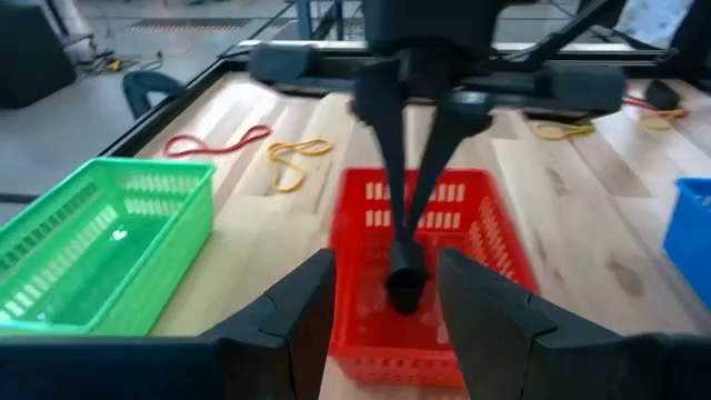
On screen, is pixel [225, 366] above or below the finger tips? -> below
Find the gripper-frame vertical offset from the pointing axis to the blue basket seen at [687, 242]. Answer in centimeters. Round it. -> down 6 centimeters
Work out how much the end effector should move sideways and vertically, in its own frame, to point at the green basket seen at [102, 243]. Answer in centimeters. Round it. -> left 22 centimeters and down 8 centimeters
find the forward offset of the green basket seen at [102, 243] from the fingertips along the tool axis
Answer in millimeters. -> 168 millimeters
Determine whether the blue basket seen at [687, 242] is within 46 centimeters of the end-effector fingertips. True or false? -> true
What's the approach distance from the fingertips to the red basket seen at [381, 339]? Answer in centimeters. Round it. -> 9 centimeters
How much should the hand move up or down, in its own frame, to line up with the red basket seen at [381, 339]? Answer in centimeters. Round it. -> down 10 centimeters
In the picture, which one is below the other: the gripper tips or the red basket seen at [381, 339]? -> the red basket seen at [381, 339]
